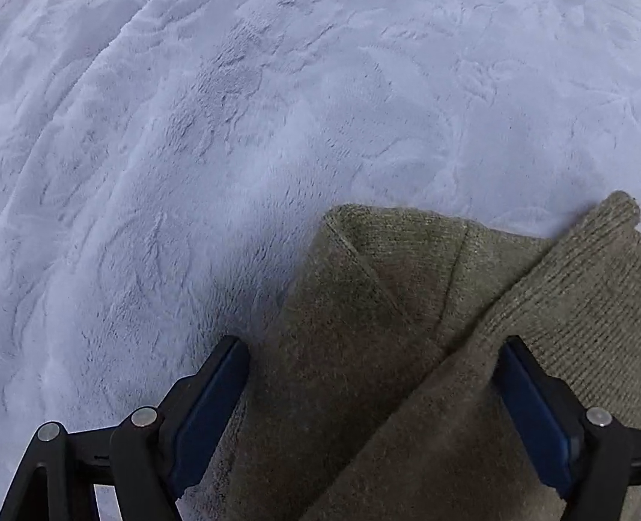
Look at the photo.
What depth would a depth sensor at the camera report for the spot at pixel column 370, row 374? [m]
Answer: The spot at pixel column 370, row 374 is at a depth of 0.103 metres.
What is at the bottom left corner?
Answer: A black gripper finger
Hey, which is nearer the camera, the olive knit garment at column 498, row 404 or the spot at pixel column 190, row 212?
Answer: In the depth comparison of the olive knit garment at column 498, row 404 and the spot at pixel column 190, row 212, the closer one is the olive knit garment at column 498, row 404.
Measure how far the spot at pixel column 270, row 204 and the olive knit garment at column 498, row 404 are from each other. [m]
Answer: As the crow flies, the spot at pixel column 270, row 204 to the olive knit garment at column 498, row 404 is 0.095 metres.
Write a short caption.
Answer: A robot gripper reaches over folded fabric lying on a soft, pale cover.
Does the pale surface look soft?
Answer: Yes, it looks soft and plush.
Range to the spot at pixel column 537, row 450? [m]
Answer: Relative to the camera, the spot at pixel column 537, row 450 sits at a depth of 0.068 metres.
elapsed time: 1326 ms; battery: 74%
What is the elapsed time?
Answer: 1326 ms
